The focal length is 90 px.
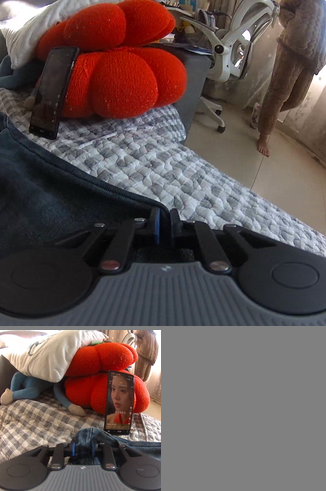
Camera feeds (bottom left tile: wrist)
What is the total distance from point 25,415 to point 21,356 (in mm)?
233

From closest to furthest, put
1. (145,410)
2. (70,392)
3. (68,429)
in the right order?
(68,429)
(70,392)
(145,410)

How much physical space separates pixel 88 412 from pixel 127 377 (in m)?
0.161

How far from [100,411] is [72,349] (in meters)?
0.198

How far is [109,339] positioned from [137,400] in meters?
1.741

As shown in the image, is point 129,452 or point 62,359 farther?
point 62,359

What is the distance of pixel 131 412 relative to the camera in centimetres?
21.6

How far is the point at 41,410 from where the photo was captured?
0.784 feet

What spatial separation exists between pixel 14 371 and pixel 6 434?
26.6 cm

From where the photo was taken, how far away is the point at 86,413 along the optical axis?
0.955 feet

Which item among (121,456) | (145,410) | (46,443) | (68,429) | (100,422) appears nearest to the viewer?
(121,456)

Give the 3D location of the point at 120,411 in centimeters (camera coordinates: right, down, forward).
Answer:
(10.0, 0.1, 21.7)

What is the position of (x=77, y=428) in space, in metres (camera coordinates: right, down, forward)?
(-0.006, 0.042, 0.217)

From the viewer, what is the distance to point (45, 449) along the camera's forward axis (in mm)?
85

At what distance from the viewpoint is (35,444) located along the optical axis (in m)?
0.183

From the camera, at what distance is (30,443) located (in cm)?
18.4

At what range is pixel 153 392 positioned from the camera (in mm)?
1453

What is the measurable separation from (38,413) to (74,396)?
12.2 cm

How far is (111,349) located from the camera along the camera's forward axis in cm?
22.0

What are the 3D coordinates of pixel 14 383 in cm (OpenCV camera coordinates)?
(-25.0, -10.7, 27.9)

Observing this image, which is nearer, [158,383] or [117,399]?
[117,399]

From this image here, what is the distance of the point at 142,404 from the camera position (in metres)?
0.248

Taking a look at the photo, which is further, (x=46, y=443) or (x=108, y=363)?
(x=108, y=363)
